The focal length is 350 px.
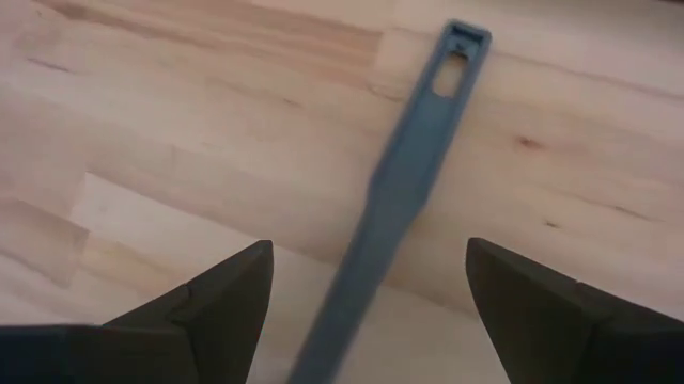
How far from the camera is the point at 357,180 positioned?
13.2cm

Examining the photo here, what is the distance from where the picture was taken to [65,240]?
0.485ft

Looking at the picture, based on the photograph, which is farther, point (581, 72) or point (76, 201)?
point (76, 201)

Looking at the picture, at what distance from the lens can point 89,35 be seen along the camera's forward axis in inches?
6.20

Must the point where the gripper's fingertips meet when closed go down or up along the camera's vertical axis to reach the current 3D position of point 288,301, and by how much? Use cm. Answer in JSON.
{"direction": "down", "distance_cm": 2.2}

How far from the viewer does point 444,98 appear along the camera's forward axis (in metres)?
0.13

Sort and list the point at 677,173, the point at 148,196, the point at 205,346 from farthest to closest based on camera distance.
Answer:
the point at 148,196
the point at 677,173
the point at 205,346

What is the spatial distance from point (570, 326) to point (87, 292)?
0.17 metres

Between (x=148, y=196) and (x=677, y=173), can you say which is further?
(x=148, y=196)

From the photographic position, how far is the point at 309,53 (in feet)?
0.46

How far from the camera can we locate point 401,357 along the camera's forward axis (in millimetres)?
123

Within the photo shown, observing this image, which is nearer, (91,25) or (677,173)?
(677,173)

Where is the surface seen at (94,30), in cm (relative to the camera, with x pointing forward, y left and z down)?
(15.7, 11.2, -7.5)

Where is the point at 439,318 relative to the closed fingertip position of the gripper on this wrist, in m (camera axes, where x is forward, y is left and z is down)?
(0.013, -0.025, 0.026)

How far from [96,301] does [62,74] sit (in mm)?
104

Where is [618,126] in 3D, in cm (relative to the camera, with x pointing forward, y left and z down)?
(12.0, -9.8, -2.4)

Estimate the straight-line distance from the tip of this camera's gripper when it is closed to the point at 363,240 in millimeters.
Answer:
17

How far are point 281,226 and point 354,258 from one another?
0.03 m

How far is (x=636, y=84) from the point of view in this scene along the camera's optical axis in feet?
0.40

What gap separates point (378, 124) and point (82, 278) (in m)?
0.14

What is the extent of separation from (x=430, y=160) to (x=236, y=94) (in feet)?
0.27

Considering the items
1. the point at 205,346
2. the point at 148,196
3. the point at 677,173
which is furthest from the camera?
the point at 148,196

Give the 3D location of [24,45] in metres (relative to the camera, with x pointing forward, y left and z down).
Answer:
(0.162, 0.149, -0.070)

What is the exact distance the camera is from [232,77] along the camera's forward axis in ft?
0.47

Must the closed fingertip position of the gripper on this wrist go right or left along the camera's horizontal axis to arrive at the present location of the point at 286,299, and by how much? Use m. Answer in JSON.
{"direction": "left", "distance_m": 0.030}

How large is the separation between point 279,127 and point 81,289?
10.8cm

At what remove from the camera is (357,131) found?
0.440 ft
